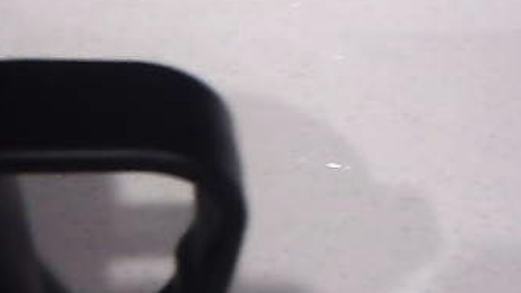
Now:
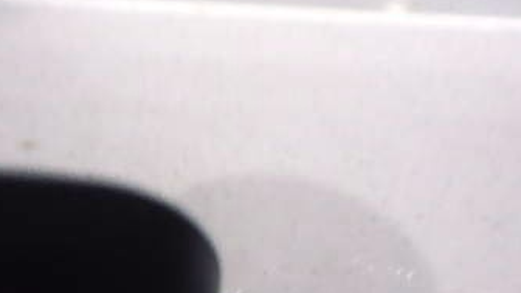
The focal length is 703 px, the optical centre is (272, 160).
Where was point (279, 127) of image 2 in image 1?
[215, 48]
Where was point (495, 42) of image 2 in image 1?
out of view
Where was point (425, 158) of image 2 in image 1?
[348, 67]
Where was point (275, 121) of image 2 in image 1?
[209, 43]
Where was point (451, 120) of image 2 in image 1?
[367, 31]
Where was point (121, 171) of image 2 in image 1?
hidden
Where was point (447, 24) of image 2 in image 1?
out of view
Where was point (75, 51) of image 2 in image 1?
out of view
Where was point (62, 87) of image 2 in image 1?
out of view
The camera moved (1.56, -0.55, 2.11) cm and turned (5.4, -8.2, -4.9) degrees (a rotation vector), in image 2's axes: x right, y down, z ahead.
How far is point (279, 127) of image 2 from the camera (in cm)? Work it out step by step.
In image 1: (215, 48)
Lens distortion: small
With the camera's turn undone = (215, 48) rotated by (-5.4, 8.2, 4.9) degrees = (323, 115)
Shift in x = 323 - 279 = 44 px
Pixels from centre = 323 - 272 = 51 px
Depth = (focal length * move right - pixels from centre * move ahead) / shift = (703 * 1.56 - 51 * 2.11) / 44 = (1096.68 - 107.61) / 44 = 989.07 / 44 = 22.5 cm
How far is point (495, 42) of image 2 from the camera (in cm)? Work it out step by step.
In image 1: out of view, so can't triangulate
Estimated depth ~ 28.0 cm
